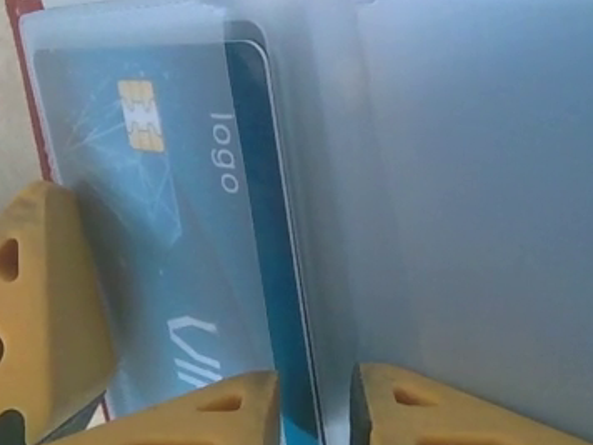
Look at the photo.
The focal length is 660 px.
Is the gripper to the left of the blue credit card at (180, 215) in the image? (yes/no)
No.
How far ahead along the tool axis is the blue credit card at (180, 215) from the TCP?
~0.017 m.
